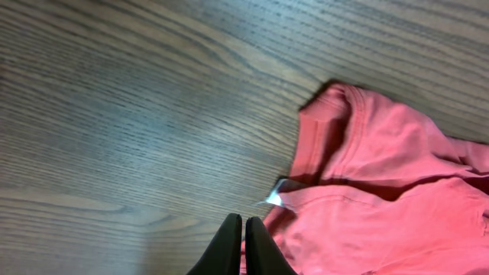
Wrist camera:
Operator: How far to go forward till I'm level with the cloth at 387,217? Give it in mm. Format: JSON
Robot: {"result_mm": 131}
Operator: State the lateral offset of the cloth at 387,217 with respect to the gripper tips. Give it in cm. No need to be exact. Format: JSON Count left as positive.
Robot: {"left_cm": -15}
